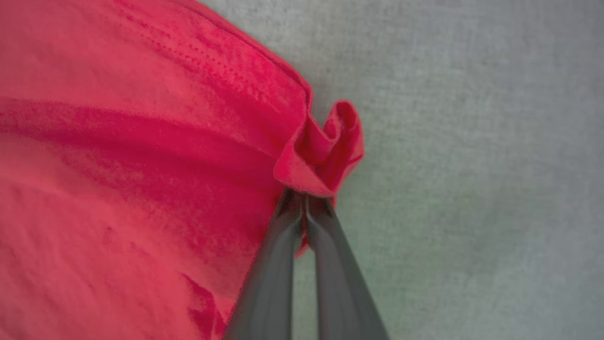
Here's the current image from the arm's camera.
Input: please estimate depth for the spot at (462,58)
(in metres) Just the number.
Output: 0.10
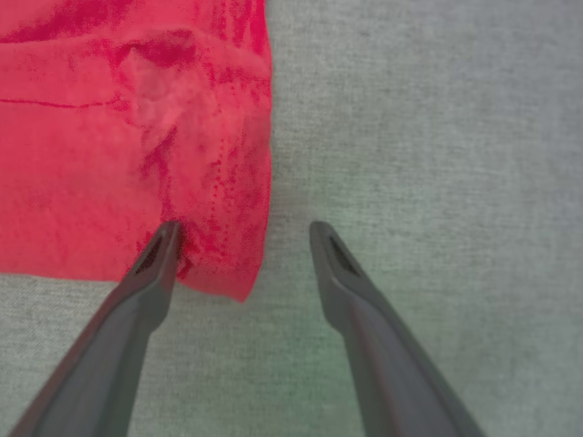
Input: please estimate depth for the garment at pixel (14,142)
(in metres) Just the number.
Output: 0.09
